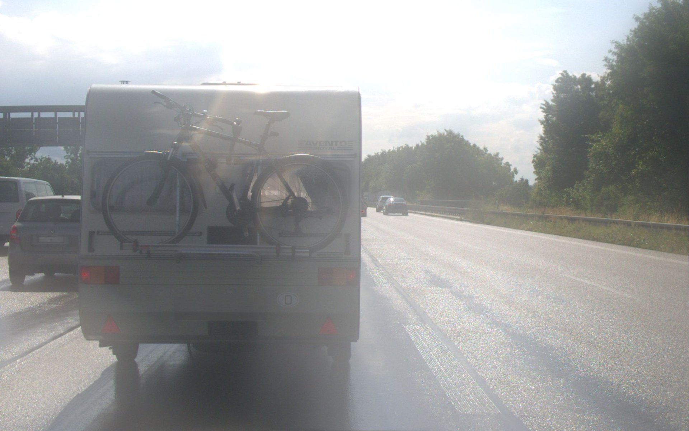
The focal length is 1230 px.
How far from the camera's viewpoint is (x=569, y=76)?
7170 centimetres

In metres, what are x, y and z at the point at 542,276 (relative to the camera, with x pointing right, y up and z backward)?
(3.82, -1.24, -23.55)

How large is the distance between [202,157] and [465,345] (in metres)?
4.72

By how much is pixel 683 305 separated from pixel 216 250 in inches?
408

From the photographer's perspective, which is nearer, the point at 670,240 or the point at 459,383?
the point at 459,383

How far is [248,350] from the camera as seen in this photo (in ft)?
31.4

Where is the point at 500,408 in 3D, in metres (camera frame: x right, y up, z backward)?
(1.13, -1.41, -8.82)

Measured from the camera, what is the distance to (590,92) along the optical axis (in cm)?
7185

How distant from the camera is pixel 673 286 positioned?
21.0 meters

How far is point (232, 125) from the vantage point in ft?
29.1

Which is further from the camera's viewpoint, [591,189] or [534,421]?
[591,189]

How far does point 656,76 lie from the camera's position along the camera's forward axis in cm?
4647

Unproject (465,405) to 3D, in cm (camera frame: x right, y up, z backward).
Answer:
(90, -141, -898)

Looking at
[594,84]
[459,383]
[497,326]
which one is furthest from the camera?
[594,84]

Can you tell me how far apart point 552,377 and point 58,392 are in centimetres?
410

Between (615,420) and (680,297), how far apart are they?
431 inches

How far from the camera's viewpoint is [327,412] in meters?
8.80

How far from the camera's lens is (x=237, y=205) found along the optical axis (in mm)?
9012

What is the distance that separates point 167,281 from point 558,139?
6590 cm

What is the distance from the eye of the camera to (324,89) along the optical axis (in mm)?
9570

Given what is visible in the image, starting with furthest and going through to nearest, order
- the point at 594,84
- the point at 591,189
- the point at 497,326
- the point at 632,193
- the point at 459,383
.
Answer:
the point at 594,84, the point at 591,189, the point at 632,193, the point at 497,326, the point at 459,383

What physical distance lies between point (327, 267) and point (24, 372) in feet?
10.1

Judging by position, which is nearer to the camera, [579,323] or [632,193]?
[579,323]
